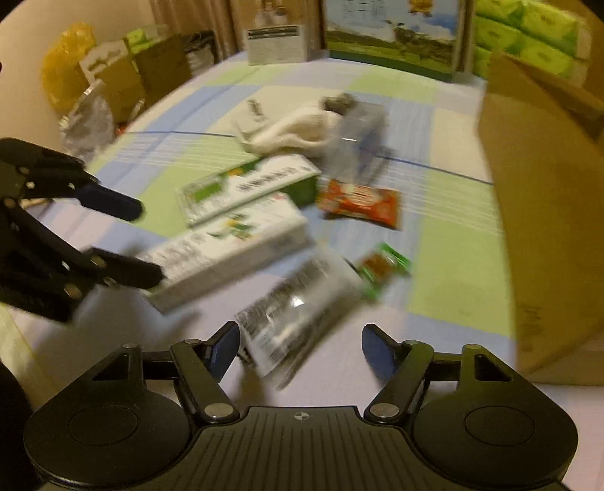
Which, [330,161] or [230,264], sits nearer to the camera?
[230,264]

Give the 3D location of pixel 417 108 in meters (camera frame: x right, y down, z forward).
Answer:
(0.169, -0.225, 0.344)

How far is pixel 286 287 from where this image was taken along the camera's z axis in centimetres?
16.5

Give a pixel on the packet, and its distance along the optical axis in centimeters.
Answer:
(298, 314), 15.5 centimeters

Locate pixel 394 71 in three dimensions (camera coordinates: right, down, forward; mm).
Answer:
(184, -378, 445)

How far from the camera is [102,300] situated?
19.7 centimetres

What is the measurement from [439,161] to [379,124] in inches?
3.44

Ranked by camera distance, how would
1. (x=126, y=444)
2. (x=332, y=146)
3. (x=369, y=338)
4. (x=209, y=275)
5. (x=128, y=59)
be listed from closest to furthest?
(x=126, y=444), (x=369, y=338), (x=209, y=275), (x=332, y=146), (x=128, y=59)

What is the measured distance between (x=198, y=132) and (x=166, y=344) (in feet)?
0.971

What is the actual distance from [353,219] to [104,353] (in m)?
0.226

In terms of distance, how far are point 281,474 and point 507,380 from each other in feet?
0.220

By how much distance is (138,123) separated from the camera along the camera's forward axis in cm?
40.4

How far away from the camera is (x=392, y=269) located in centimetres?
18.9

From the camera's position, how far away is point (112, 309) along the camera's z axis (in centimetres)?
19.1

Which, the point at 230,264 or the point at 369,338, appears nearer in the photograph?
the point at 369,338

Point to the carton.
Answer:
[547,212]

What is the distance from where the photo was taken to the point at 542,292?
4.98 inches

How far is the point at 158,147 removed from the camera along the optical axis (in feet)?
1.102

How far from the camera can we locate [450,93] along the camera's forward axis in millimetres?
384
